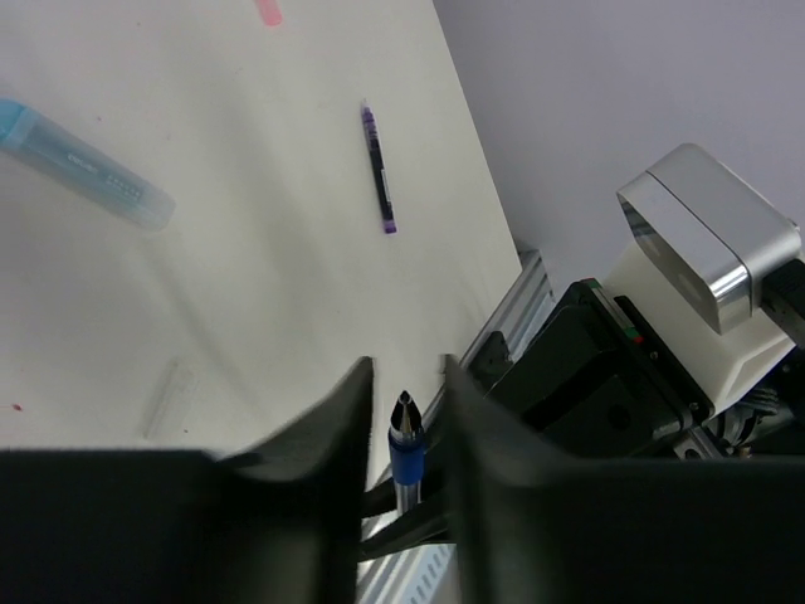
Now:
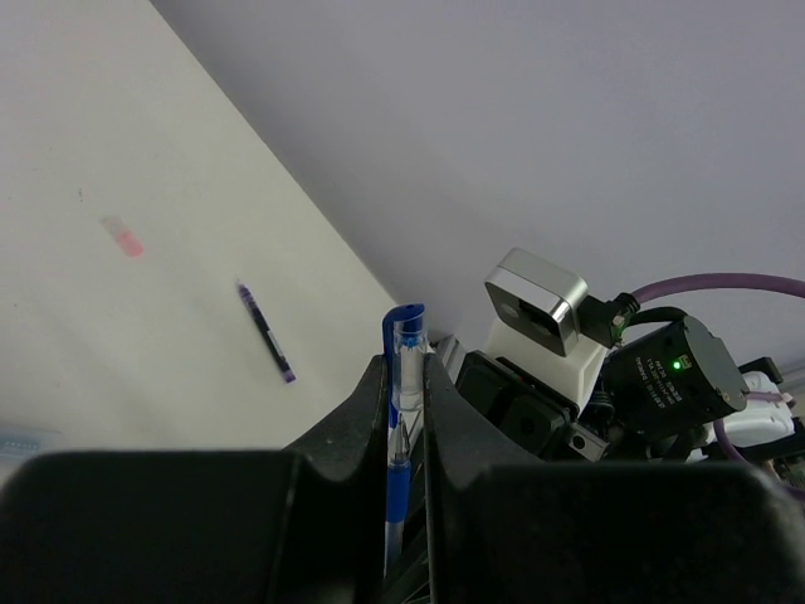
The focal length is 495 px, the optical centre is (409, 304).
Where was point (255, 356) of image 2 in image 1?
[364, 192]
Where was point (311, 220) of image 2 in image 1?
[444, 69]
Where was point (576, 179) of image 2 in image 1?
[763, 112]
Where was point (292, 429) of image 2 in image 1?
[381, 284]
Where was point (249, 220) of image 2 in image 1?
[388, 40]
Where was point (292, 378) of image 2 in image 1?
[392, 229]
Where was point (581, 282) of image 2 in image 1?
moved
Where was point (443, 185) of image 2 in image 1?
[600, 76]
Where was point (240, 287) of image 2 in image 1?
[365, 110]
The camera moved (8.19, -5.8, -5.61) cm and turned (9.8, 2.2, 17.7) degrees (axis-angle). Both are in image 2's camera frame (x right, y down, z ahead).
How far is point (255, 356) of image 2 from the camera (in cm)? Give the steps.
Same point in image 1: (364, 192)
Lens distortion: small
Corrected for the turn = (364, 192) rotated by (-9.8, -2.2, -17.7) degrees = (328, 298)
Shift in x = 328 - 255 = 73 px
Pixels from centre = 328 - 409 = -81 px
Depth = (focal length × move right - pixels from centre × move ahead) / shift = (495 × 8.19 - (-81) × (-5.61)) / 73 = (4054.05 - 454.41) / 73 = 3599.64 / 73 = 49.3 cm
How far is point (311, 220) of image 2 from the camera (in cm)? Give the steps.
Same point in image 1: (444, 69)
Lens distortion: small
Corrected for the turn = (444, 69) rotated by (-9.8, -2.2, -17.7) degrees = (368, 168)
Shift in x = 368 - 311 = 57 px
Pixels from centre = 368 - 409 = -41 px
Depth = (focal length × move right - pixels from centre × move ahead) / shift = (495 × 8.19 - (-41) × (-5.61)) / 57 = (4054.05 - 230.01) / 57 = 3824.04 / 57 = 67.1 cm
